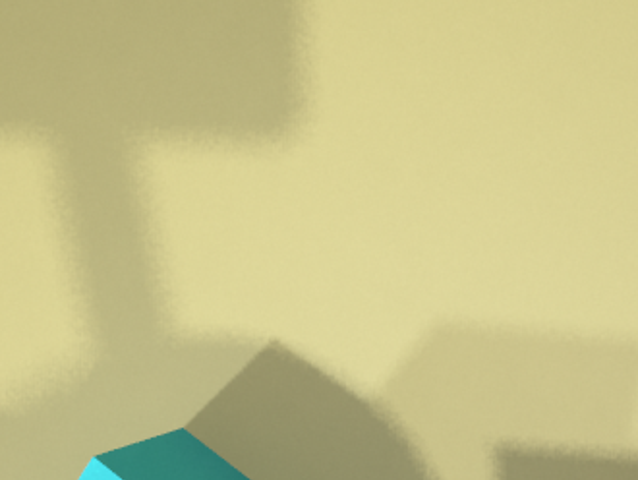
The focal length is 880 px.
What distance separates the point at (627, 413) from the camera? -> 5.1 inches
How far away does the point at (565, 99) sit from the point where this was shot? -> 5.4 inches
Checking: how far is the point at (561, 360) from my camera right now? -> 5.2 inches
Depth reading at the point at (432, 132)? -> 5.5 inches
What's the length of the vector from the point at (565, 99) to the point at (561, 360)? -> 1.5 inches
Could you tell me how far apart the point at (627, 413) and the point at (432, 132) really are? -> 2.0 inches
